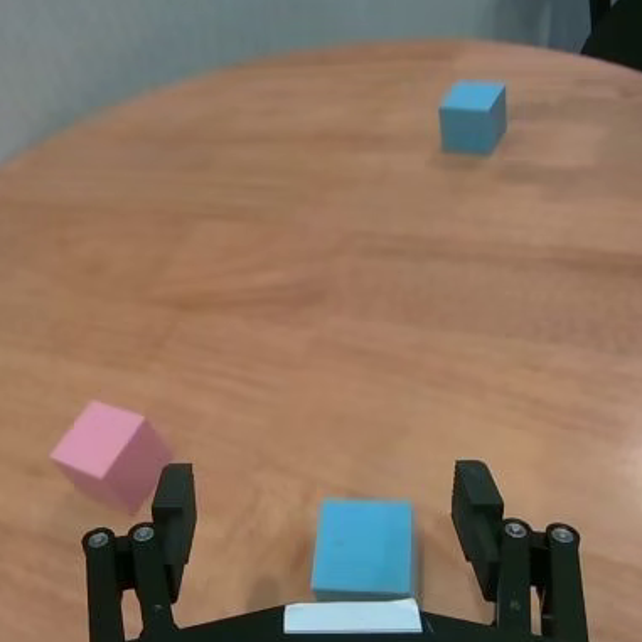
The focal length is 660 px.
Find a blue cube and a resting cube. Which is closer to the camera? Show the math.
Blue cube: pixel (363, 563), depth: about 20.0 cm
Resting cube: pixel (112, 454), depth: about 25.6 cm
Depths: 20.0 < 25.6
Closer to the camera: blue cube
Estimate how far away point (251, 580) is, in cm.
23.8
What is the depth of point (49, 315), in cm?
38.0
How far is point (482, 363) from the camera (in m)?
0.28
